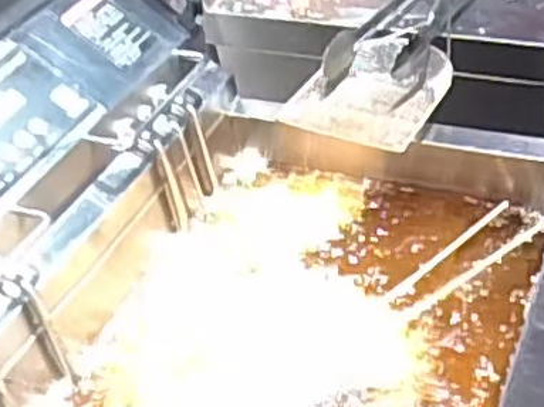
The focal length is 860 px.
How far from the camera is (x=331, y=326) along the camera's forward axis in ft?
2.587

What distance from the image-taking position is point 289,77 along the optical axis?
1.140 m

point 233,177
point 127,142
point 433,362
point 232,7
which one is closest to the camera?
point 433,362

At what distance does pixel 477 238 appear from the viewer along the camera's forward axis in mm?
837

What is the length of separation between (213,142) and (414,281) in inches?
11.79

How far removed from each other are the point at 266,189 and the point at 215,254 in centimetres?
10.2

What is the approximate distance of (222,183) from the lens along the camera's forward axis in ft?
3.105

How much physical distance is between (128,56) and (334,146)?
0.729 feet

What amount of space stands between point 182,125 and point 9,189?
7.86 inches

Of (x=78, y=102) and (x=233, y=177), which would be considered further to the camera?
(x=233, y=177)

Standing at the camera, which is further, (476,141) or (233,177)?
(233,177)

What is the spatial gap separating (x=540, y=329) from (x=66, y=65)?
470 millimetres

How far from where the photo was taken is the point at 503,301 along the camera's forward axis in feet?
2.548

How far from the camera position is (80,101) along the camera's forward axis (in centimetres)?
79.4

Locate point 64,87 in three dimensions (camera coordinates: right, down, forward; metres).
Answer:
(-0.181, -0.104, 0.789)

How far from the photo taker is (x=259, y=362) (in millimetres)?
771

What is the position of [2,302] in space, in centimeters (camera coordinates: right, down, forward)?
(-21.0, 7.7, 72.5)

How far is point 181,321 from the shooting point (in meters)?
0.821

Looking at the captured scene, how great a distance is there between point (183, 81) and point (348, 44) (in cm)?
19.8

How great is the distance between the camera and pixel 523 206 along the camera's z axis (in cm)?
85.8

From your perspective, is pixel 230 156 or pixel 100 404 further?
pixel 230 156

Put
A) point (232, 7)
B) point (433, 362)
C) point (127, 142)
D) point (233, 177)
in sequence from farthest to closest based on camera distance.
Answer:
point (232, 7), point (233, 177), point (127, 142), point (433, 362)

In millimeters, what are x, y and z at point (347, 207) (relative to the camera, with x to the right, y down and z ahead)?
(79, 4, 900)
